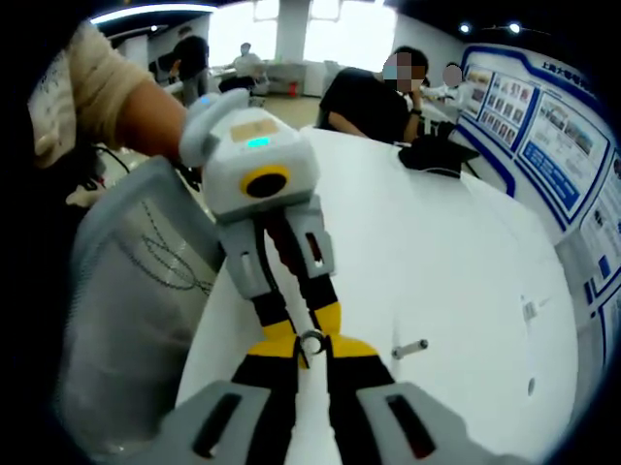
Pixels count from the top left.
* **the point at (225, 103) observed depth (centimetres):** 9.6
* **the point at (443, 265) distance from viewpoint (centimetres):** 29.2
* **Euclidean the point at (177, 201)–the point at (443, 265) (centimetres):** 39.6
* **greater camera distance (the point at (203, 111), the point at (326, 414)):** point at (326, 414)
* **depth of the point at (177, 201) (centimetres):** 19.3
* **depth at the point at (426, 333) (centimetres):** 22.0
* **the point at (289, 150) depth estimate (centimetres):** 9.6
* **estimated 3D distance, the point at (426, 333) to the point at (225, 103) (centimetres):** 31.5
